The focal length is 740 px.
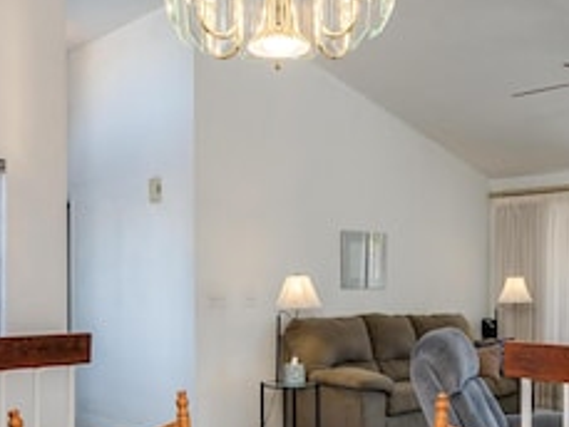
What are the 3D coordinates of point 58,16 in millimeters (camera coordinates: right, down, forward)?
(-1335, -1137, 4532)

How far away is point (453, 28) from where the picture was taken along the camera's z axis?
5.56 metres

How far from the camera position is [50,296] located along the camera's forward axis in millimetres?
4382

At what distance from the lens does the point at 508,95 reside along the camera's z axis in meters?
6.28

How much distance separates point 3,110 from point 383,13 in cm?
290

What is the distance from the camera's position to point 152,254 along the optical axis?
19.2ft

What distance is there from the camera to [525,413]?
101 inches

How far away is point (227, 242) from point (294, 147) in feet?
3.61

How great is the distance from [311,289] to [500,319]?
3.03m

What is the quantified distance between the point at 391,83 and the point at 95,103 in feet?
8.39

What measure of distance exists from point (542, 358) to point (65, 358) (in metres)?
1.94

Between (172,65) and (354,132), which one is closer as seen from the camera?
(172,65)

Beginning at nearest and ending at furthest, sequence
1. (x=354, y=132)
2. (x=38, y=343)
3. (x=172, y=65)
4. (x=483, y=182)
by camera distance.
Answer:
1. (x=38, y=343)
2. (x=172, y=65)
3. (x=354, y=132)
4. (x=483, y=182)

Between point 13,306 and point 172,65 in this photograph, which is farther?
point 172,65

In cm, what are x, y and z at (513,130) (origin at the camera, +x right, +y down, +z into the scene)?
(204, -71, 689)

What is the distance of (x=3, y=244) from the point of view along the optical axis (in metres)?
4.25

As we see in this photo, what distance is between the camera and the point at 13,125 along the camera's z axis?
14.3ft

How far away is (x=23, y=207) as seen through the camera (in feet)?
14.2

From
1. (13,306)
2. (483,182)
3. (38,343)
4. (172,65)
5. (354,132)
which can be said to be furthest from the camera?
(483,182)

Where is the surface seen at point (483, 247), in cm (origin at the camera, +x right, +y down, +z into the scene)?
(214, 39, 810)

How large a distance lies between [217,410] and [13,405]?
1.74 m

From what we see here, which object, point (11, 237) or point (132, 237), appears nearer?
point (11, 237)

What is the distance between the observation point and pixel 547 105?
630cm
